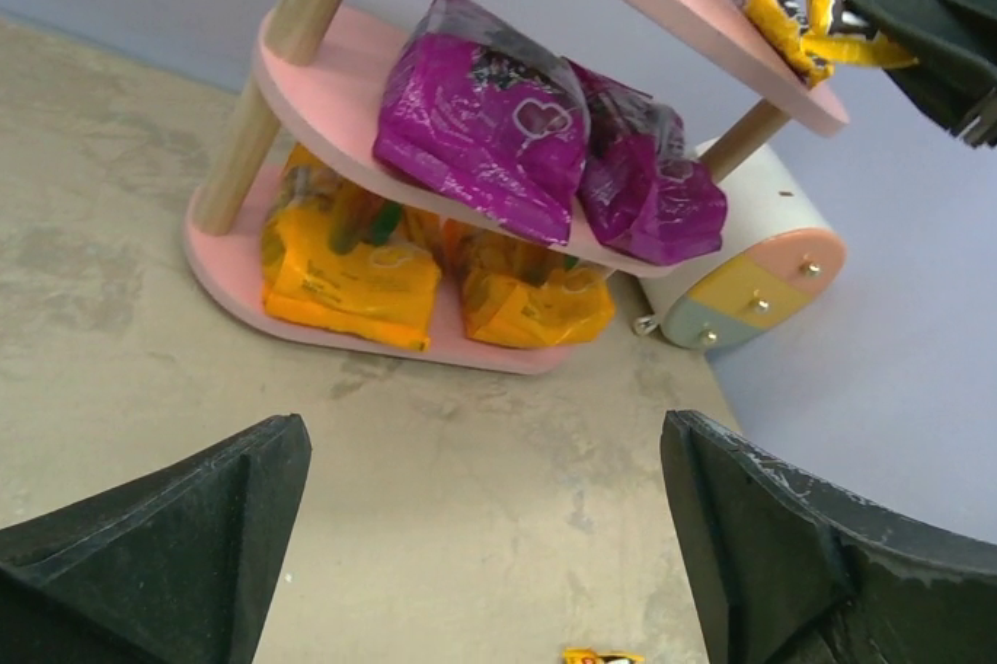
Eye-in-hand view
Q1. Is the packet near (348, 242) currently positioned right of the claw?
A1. no

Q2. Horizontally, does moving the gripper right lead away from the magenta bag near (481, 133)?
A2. yes

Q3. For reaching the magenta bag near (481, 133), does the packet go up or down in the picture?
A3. up

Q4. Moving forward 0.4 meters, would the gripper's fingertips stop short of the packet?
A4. no

